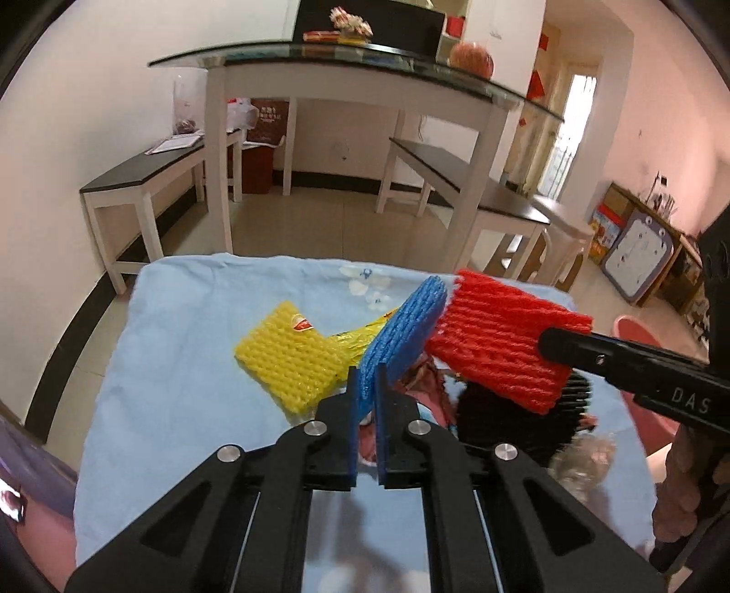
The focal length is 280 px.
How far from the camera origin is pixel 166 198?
1.08 meters

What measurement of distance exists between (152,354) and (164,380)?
2.7 centimetres

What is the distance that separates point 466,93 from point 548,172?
2.93 meters

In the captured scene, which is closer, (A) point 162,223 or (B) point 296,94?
(B) point 296,94

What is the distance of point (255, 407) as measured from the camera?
0.17 metres

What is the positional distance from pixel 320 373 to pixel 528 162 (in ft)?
11.44

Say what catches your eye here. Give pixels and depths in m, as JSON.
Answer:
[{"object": "blue cloth", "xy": [183, 347], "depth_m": 0.184}]

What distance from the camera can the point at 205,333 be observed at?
19.9cm

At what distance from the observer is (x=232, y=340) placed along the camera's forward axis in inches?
7.95

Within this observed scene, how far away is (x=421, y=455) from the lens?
7.0 cm

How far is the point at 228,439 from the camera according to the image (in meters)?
0.15

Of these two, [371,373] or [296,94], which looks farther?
[296,94]

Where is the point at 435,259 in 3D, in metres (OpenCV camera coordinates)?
(0.328, -0.193, 1.298)

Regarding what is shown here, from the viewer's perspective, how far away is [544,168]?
2474 mm

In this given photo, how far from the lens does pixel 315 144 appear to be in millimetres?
1507

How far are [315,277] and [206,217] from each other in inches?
52.77

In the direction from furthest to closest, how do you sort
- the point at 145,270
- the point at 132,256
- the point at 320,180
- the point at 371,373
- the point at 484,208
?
1. the point at 320,180
2. the point at 132,256
3. the point at 484,208
4. the point at 145,270
5. the point at 371,373

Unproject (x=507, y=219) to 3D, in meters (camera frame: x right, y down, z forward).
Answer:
(0.401, -0.229, 0.705)
